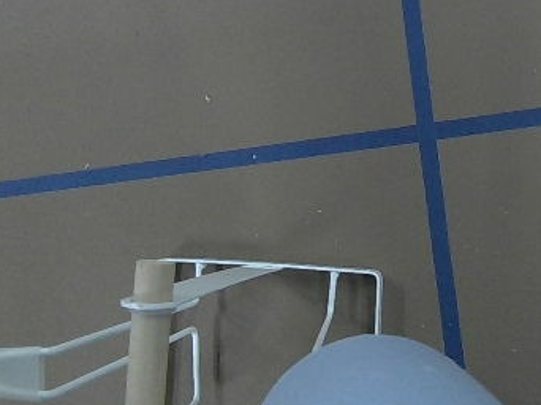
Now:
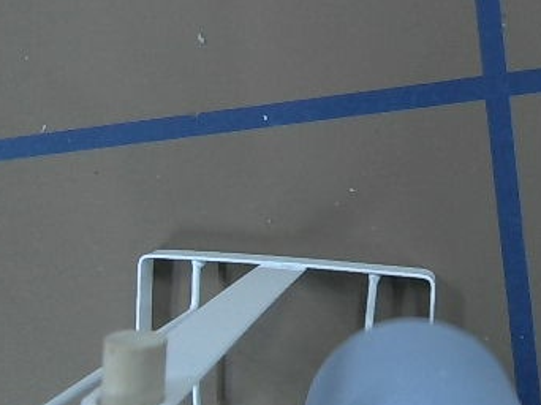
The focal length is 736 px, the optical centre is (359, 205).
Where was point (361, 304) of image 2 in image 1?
[324, 296]
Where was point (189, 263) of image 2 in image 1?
[193, 265]
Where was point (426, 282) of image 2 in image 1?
[373, 278]
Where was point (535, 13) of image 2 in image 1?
[453, 78]
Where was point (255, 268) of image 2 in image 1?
[244, 266]
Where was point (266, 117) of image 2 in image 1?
[254, 157]
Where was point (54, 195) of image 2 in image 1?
[92, 217]
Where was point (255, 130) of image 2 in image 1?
[246, 166]
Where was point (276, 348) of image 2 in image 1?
[259, 335]
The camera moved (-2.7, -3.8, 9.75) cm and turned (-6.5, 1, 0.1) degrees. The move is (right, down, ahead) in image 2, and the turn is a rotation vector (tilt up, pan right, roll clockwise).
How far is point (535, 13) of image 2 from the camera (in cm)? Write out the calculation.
In image 1: (453, 78)
Lens distortion: small
Without the rotation = (453, 78) rotated by (6.5, -1, -0.1) degrees = (442, -10)
Parallax in x = 442 - 535 = -93 px
Pixels from centre = 442 - 359 = 83 px
Depth = (focal length * move right - pixels from centre * move ahead) / parallax = (736 * (-2.7) - 83 * 9.75) / (-93) = (-1987.2 - 809.25) / (-93) = -2796.45 / (-93) = 30.1 cm
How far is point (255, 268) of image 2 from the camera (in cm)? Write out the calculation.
In image 1: (244, 266)
Lens distortion: small
Without the rotation = (244, 266) rotated by (6.5, -1, -0.1) degrees = (231, 183)
Parallax in y = 183 - 268 = -85 px
Pixels from centre = 183 - 205 = -22 px
Depth = (focal length * move down - pixels from centre * move ahead) / parallax = (736 * (-3.8) - (-22) * 9.75) / (-85) = (-2796.8 - (-214.5)) / (-85) = -2582.3 / (-85) = 30.4 cm
